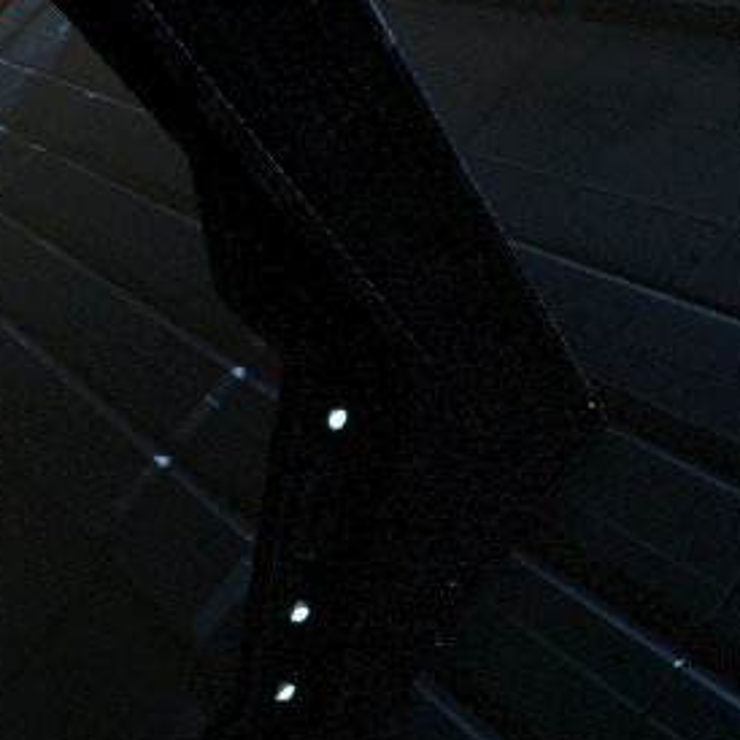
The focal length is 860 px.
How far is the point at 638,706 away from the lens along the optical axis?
3.94 meters

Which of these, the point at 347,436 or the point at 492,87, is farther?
the point at 492,87

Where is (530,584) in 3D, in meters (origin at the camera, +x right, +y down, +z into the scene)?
(0.91, 1.22, 4.67)

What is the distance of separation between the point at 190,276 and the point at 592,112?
3.81m

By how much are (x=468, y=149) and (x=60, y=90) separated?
272 inches

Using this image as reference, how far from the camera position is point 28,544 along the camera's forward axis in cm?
766

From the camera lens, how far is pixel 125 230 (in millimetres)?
9459

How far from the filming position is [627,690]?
13.2ft

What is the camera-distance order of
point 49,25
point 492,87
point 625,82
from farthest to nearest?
point 49,25 > point 492,87 > point 625,82

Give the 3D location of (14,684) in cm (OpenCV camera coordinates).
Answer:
(-265, 242, 673)

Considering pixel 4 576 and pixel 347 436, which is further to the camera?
pixel 4 576

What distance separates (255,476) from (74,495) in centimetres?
185

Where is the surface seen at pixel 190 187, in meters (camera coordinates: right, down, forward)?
(-1.69, -1.71, 9.29)

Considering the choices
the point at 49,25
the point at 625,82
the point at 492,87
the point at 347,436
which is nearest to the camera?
the point at 347,436

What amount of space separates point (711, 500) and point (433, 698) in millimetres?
1877

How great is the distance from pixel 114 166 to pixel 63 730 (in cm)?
642

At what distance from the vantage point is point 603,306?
5.59 metres

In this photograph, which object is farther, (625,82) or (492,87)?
(492,87)

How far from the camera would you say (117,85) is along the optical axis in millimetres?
12253

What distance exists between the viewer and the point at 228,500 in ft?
22.0

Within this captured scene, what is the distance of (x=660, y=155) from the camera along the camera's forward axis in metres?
6.44

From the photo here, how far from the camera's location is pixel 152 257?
8.88m

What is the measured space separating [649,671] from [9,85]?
1254 centimetres
